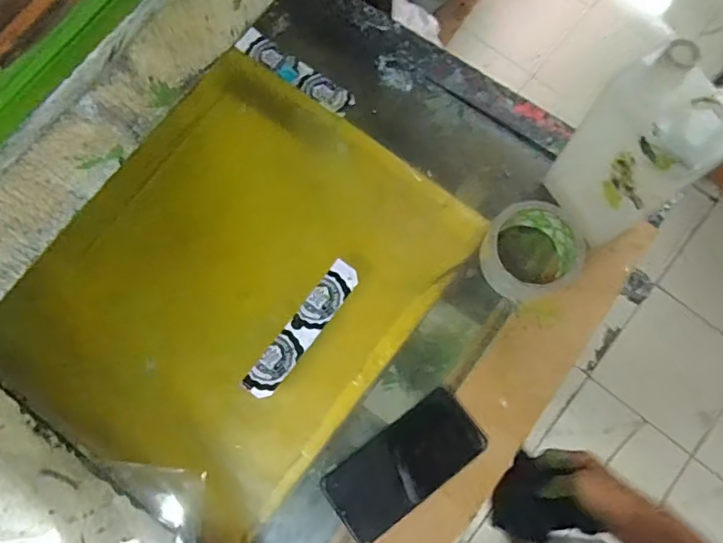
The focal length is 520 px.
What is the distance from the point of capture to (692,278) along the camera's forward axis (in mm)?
1290

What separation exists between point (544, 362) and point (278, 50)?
452mm

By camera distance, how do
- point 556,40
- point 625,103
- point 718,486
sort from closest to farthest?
point 625,103, point 718,486, point 556,40

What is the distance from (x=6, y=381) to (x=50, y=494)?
0.394ft

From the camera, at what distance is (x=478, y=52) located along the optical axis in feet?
4.746

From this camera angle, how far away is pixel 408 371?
0.846 meters

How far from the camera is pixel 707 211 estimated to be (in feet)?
4.145

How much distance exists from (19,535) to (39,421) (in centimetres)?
10.2

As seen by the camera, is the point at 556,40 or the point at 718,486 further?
the point at 556,40

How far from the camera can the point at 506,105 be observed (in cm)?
57.8

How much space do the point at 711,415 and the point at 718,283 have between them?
1.080 feet

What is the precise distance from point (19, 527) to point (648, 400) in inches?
52.03

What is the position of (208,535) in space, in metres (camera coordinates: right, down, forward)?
(-0.144, 0.250, 0.498)

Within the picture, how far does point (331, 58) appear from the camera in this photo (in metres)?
0.607

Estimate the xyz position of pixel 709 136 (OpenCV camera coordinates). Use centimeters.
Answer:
(24.2, -9.4, 35.8)

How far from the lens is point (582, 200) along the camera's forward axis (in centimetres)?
51.7

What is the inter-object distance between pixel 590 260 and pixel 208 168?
0.428 metres

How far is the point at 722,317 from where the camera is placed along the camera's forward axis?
1262mm

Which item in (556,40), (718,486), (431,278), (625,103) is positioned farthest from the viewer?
(556,40)

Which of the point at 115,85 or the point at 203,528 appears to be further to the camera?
the point at 203,528

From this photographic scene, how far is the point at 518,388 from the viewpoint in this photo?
0.512m

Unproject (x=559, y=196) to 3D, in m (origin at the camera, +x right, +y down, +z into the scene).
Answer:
(0.209, -0.079, 0.546)
